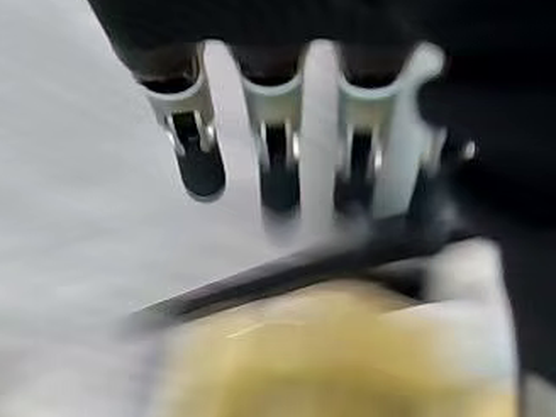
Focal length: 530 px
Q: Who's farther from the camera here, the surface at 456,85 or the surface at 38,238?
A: The surface at 38,238
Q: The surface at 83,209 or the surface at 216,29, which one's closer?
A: The surface at 216,29
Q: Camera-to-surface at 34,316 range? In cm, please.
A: ~62.0 centimetres
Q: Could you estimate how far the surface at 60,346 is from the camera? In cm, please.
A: ~62.5 centimetres
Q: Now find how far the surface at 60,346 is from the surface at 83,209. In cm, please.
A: ~16.8 centimetres
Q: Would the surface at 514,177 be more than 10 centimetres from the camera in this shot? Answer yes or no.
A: No
